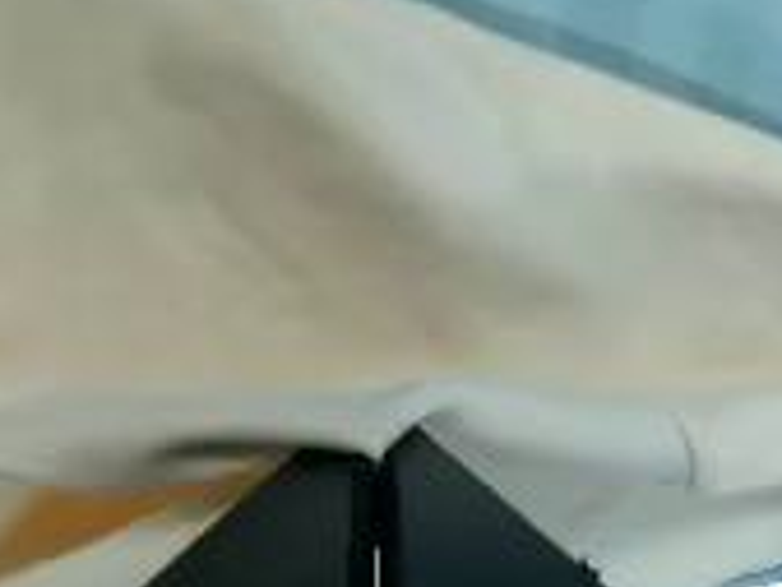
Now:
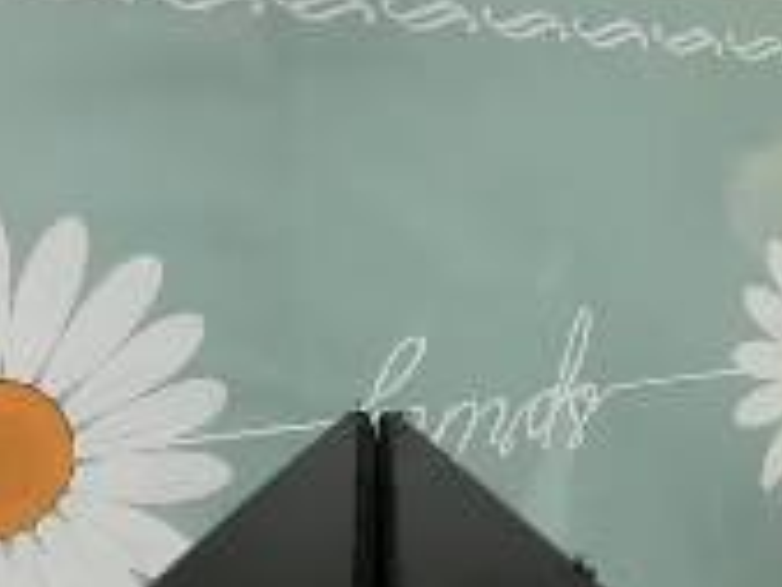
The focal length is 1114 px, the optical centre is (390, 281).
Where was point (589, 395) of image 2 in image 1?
out of view
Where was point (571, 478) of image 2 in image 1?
out of view
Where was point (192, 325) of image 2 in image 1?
out of view
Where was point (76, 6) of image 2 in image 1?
out of view
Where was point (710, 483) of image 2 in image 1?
out of view
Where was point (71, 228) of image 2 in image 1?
out of view
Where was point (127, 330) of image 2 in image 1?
out of view
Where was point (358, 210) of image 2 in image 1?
out of view
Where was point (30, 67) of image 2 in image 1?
out of view
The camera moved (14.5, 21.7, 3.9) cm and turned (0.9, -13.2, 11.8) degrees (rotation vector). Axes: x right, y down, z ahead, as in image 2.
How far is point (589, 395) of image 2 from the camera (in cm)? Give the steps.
Match in image 1: out of view, so can't triangulate
Depth by eye ~ 35.9 cm
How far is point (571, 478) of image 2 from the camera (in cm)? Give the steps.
Match in image 1: out of view, so can't triangulate
Depth by eye ~ 35.7 cm
